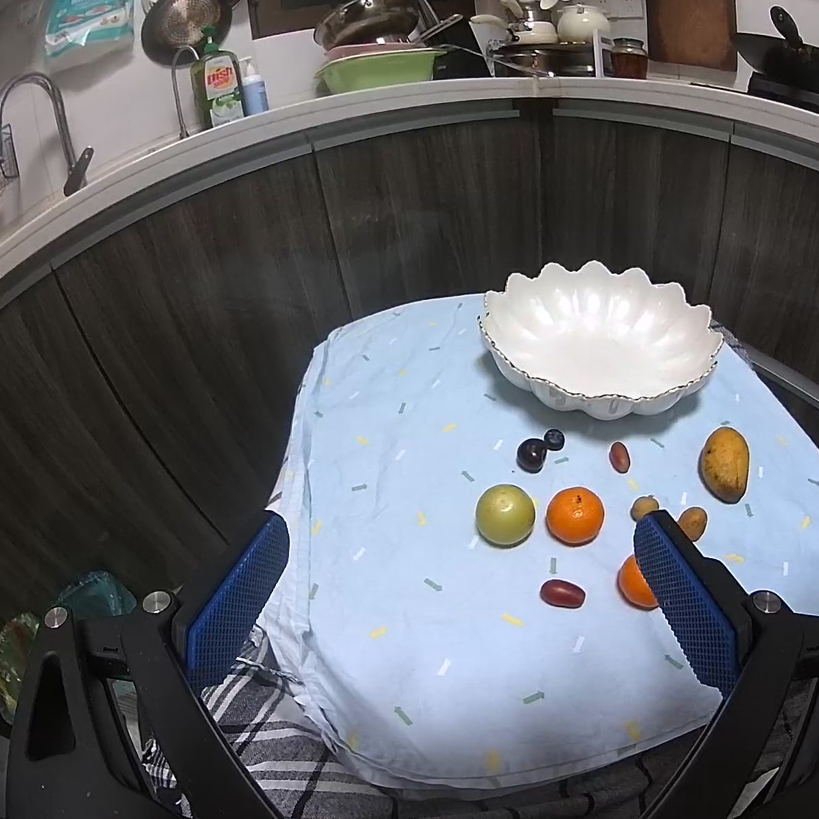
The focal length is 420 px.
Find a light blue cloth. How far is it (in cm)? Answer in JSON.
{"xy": [422, 649], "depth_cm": 26.3}
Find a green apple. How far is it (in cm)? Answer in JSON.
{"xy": [506, 510], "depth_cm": 31.0}
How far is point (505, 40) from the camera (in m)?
0.953
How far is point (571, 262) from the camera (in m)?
0.814
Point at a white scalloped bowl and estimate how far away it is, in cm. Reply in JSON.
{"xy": [594, 340], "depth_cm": 52.8}
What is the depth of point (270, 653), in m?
0.249
